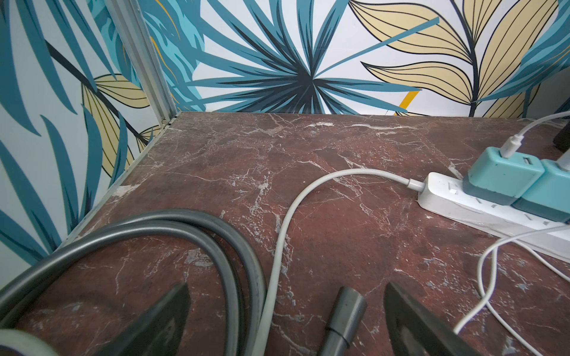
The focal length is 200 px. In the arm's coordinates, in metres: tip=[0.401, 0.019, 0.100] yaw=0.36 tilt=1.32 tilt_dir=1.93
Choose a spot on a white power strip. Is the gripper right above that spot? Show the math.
White power strip: pixel (442, 198)
Where the gripper would land: (280, 339)
Offset right in the image ~ 0.175 m
Offset up in the image ~ 0.114 m
Image right, in the arm's axes = (cos(yaw), sin(yaw)) = (cos(0.36), sin(0.36)) = (0.936, 0.352)
Image up, in the arm's axes = (-sin(yaw), cos(yaw)) = (-0.352, 0.936)
Move = offset right * image right + offset up * image up = 0.175 * (0.936, 0.352) + 0.114 * (-0.352, 0.936) = (0.124, 0.168) m
Target = tip + move = (0.401, 0.019) + (0.124, 0.168) = (0.525, 0.187) m
Distance to move = sqrt(0.124**2 + 0.168**2) = 0.209 m
Lined up (within 0.02 m)? 0.209 >= 0.02, so no
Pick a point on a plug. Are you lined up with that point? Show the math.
Plug: pixel (499, 178)
Where the gripper would land: (280, 339)
Offset right in the image ~ 0.210 m
Offset up in the image ~ 0.107 m
Image right, in the arm's axes = (cos(yaw), sin(yaw)) = (cos(0.36), sin(0.36)) = (0.936, 0.352)
Image up, in the arm's axes = (-sin(yaw), cos(yaw)) = (-0.352, 0.936)
Move = offset right * image right + offset up * image up = 0.210 * (0.936, 0.352) + 0.107 * (-0.352, 0.936) = (0.159, 0.174) m
Target = tip + move = (0.401, 0.019) + (0.159, 0.174) = (0.560, 0.193) m
Distance to move = sqrt(0.159**2 + 0.174**2) = 0.236 m
Lined up (within 0.02 m)? 0.236 >= 0.02, so no
